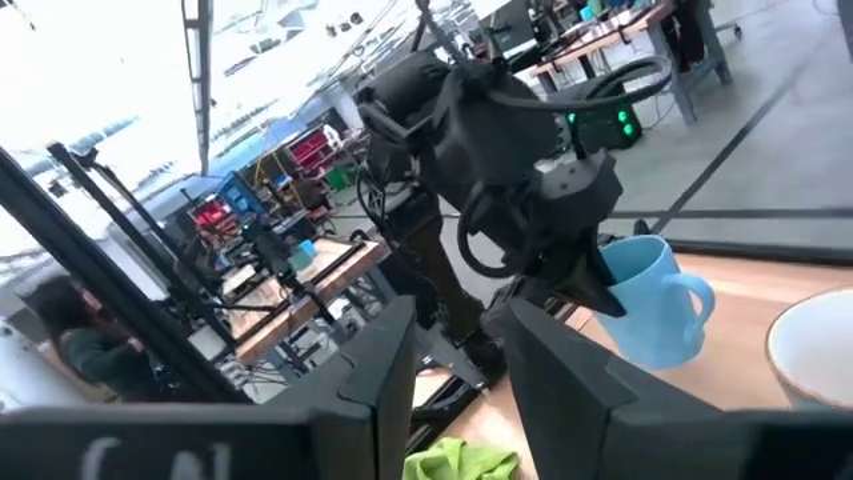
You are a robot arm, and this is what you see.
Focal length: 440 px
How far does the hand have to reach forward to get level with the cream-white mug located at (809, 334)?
Roughly 12.1 cm
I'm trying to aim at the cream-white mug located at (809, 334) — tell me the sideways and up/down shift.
21.4 cm to the right / 8.6 cm down
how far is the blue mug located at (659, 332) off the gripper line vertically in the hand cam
15.7 cm down
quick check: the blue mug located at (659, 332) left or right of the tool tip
Right
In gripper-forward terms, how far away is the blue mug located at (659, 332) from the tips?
Roughly 23.4 cm
